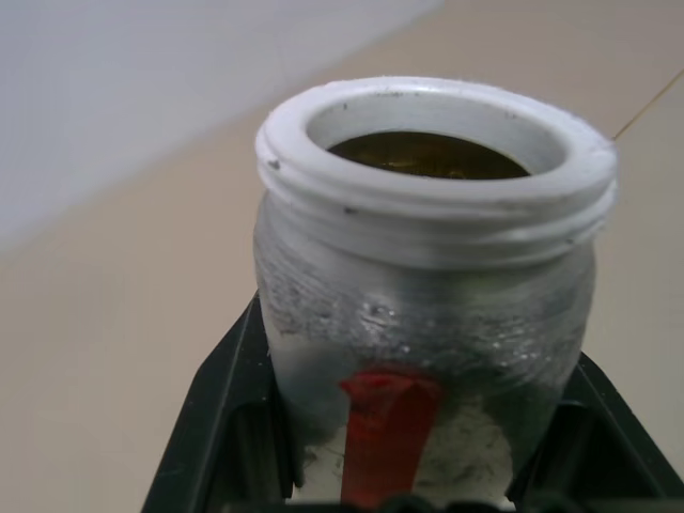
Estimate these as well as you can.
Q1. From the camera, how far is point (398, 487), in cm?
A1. around 6.1 cm

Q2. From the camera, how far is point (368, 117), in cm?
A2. around 6.5 cm

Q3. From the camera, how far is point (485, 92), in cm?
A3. around 6.2 cm

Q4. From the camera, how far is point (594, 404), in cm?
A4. around 6.3 cm

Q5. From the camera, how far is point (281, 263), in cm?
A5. around 5.7 cm

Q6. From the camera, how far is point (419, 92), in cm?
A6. around 6.2 cm

